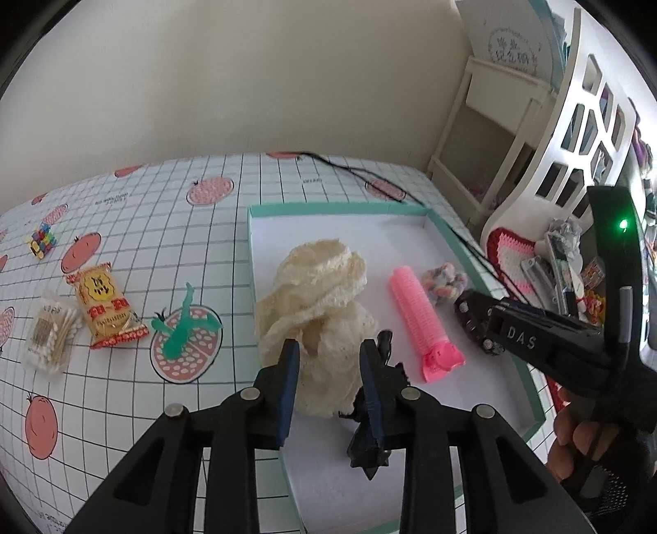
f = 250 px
At what distance from the camera does point (224, 174) appear (m)?
Answer: It's about 0.328 m away.
How far from point (224, 174) is point (404, 156) (m)?
Answer: 0.404 m
How distant is point (142, 131) from point (420, 363) (m)?
Answer: Just about 0.596 m.
How far from the camera would you say point (304, 432) is (m)?
Answer: It's about 0.153 m away.
Range to point (420, 363) (m)?
Answer: Depth: 0.197 m.
Out of point (147, 171) and point (128, 385), which one is the farther away?
Answer: That would be point (147, 171).
